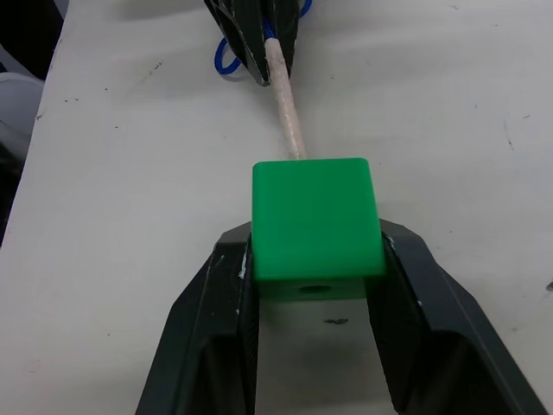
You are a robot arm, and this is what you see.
Work out how far point (111, 328) is from point (316, 80). I need it in inches. Roughly is fine. Format: JSON
=> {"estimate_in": 4}
depth of point (358, 68)
I need it in inches. Roughly is fine. Format: JSON
=> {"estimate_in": 5}
Measure point (28, 392) to point (358, 68), straight line. I need it in inches. Roughly is fine. Format: JSON
=> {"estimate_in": 6}
More than 2.3 inches between the camera and point (462, 271)? Format: JSON
=> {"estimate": true}
whether point (186, 149) is farther from the viewer than point (111, 328)
Format: JSON
=> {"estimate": true}
From this vantage point, how far off is point (316, 80)? I need it in inches. Roughly is fine. Format: JSON
=> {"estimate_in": 5}
